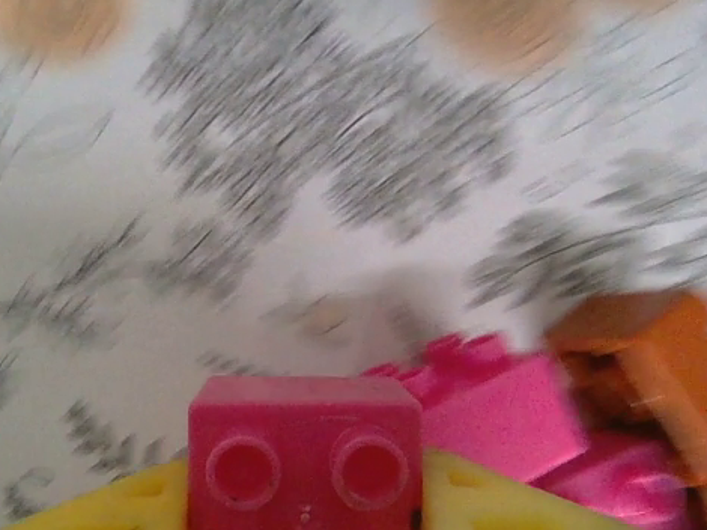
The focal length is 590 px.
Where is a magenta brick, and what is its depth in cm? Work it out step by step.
Position in the image: (306, 503)
Edges: (188, 504), (420, 504)
Apparent span = 420 - 188 = 232 px
Real span: about 3.0 cm
Distance from the camera = focal length * real span / apparent span = 590 * 3.0 / 232 = 7.6 cm
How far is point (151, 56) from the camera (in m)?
0.13
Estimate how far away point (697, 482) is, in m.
0.11
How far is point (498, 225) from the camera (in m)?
0.14
